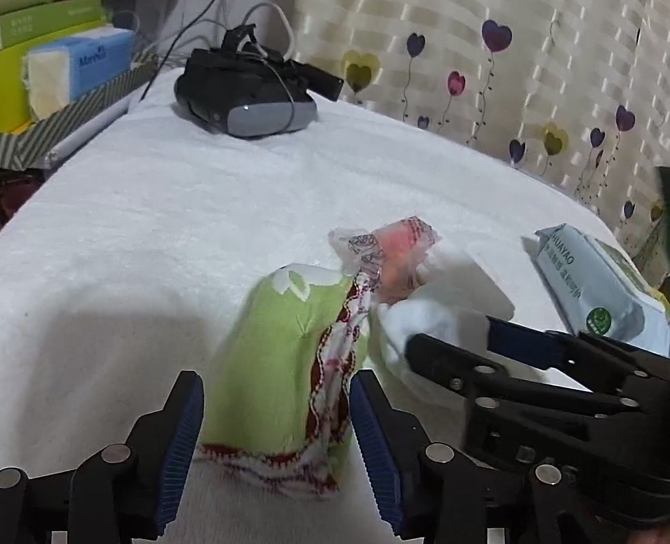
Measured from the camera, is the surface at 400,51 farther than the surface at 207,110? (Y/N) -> Y
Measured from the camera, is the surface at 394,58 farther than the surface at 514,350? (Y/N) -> Y
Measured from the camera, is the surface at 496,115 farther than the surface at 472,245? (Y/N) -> Y
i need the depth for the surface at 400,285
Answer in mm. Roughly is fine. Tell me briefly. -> About 225 mm.
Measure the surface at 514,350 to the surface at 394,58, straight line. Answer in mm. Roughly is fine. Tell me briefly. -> Around 560 mm, point to point.
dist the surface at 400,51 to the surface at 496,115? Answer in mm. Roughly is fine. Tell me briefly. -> Best guess: 249 mm.
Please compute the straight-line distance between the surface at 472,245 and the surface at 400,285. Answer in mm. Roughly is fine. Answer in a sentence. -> I'd say 133 mm.
